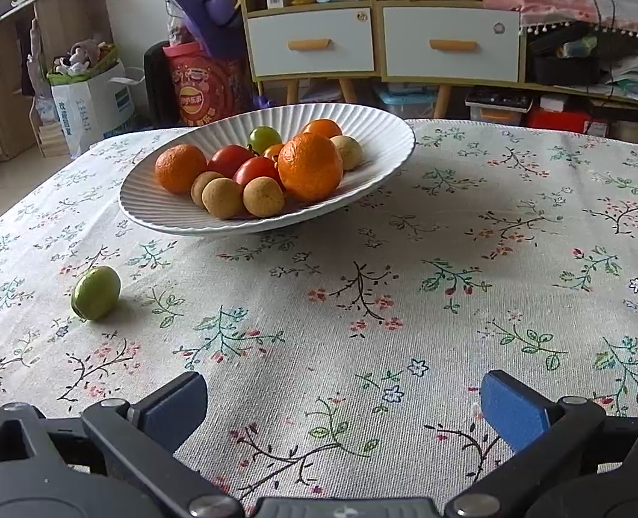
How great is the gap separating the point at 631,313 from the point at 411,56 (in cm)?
105.8

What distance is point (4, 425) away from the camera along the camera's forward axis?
0.070m

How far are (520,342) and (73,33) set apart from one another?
194.0 centimetres

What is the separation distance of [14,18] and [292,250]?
2119mm

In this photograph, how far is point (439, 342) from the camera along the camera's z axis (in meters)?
0.200

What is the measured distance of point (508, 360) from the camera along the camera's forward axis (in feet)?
0.606

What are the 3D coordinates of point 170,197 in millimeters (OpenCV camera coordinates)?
(-106, -44, 304)

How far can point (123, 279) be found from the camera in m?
0.276

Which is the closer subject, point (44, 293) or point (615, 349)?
point (615, 349)

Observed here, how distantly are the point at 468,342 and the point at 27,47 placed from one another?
1.987 meters

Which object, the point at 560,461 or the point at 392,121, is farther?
the point at 392,121

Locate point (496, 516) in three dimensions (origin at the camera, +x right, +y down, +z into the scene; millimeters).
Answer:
(24, 36, 51)

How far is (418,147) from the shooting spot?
382 millimetres

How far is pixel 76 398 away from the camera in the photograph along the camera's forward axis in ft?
0.642

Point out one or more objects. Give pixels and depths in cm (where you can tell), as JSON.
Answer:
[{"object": "green fruit", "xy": [94, 292], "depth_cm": 23.7}, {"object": "table", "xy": [588, 284], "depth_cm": 21.6}, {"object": "white ribbed bowl", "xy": [378, 164]}]

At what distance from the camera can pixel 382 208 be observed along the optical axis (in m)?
0.309

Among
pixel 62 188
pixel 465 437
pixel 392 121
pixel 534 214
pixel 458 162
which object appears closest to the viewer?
pixel 465 437

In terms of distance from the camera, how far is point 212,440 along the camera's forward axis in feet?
0.559
